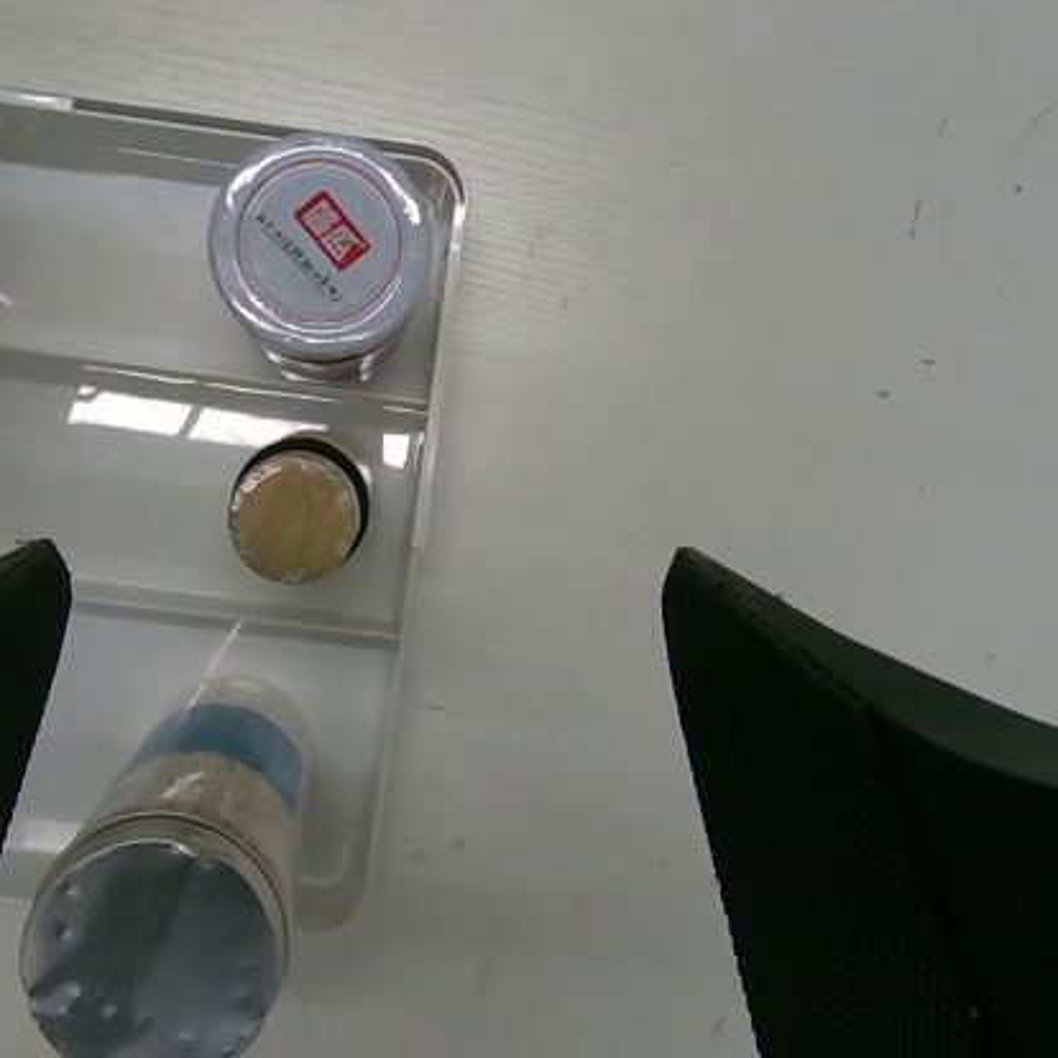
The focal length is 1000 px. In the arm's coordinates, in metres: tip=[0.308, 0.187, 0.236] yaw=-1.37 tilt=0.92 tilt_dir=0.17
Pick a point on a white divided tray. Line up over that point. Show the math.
White divided tray: at (88, 394)
Spot straight below the gripper: (366, 545)
Error right in the image ~ -0.103 m
Error up in the image ~ 0.046 m
Image right, in the arm's axes = (cos(yaw), sin(yaw)) = (cos(-1.37), sin(-1.37)) = (0.199, -0.980)
Image up, in the arm's axes = (-sin(yaw), cos(yaw)) = (0.980, 0.199)
Move = error right * image right + error up * image up = -0.103 * (0.199, -0.980) + 0.046 * (0.980, 0.199) = (0.025, 0.110) m
Target = tip + move = (0.308, 0.187) + (0.025, 0.110) = (0.333, 0.297) m
Distance to move = sqrt(0.025**2 + 0.110**2) = 0.113 m
Lined up before moving (within 0.02 m)? 0.113 >= 0.02, so no
